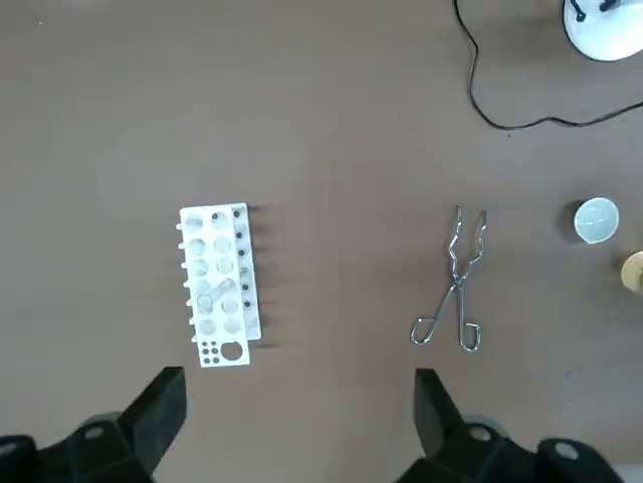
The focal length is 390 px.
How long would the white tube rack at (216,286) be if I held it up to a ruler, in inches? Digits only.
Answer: 8.8
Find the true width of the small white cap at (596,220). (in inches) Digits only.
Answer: 2.7
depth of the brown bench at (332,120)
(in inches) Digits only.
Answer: 22.9
